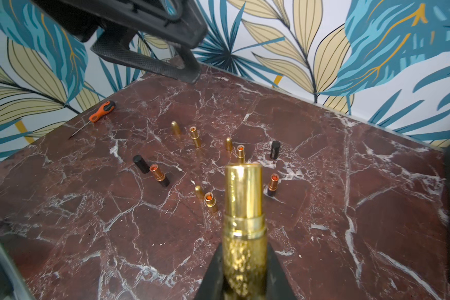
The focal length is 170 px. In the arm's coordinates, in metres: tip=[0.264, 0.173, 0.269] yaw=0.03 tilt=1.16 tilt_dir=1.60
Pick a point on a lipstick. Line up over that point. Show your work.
Lipstick: at (244, 209)
Spot straight below the gripper: (243, 251)
Gap right in the image ≈ 0.000 m
Gap up in the image ≈ 0.006 m
Image right, in the arm's axes = (cos(yaw), sin(yaw)) = (cos(0.03), sin(0.03)) = (1.000, 0.030)
Image up, in the arm's axes = (-sin(yaw), cos(yaw)) = (-0.030, 1.000)
Move = gap right * image right + gap up * image up = 0.000 * (1.000, 0.030) + 0.006 * (-0.030, 1.000) = (0.000, 0.006) m
Goal = tip + move = (0.264, 0.173) + (0.000, 0.006) = (0.264, 0.179) m
Length of the move = sqrt(0.000^2 + 0.006^2) = 0.006 m
Lined up already (within 0.02 m)? 0.006 < 0.02, so yes
